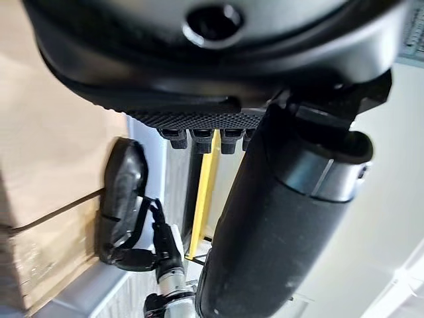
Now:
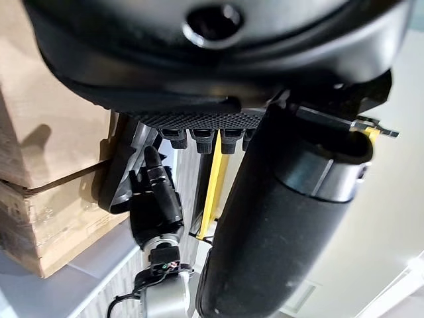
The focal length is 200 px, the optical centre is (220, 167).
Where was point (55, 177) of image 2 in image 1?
[43, 212]
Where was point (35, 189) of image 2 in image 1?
[21, 228]
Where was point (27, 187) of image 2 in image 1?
[12, 226]
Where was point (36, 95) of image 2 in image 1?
[26, 135]
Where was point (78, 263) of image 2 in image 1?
[63, 298]
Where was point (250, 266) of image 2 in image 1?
on the gripper
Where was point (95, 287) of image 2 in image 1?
out of view
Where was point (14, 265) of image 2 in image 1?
out of view
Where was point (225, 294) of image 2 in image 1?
on the gripper
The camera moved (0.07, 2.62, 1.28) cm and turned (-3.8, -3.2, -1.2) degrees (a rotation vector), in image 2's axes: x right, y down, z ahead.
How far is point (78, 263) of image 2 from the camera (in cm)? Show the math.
Match in image 1: (63, 298)
Lens distortion: small
With the camera's turn undone = (63, 298) rotated by (3.8, 3.2, 1.2) degrees = (83, 272)
Disparity in y = 272 - 263 = 9 px, too small to triangulate
Estimated depth ~ 37.8 cm
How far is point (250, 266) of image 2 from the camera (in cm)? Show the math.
Match in image 1: it moves with the camera, so can't triangulate
Estimated depth ~ 7.5 cm
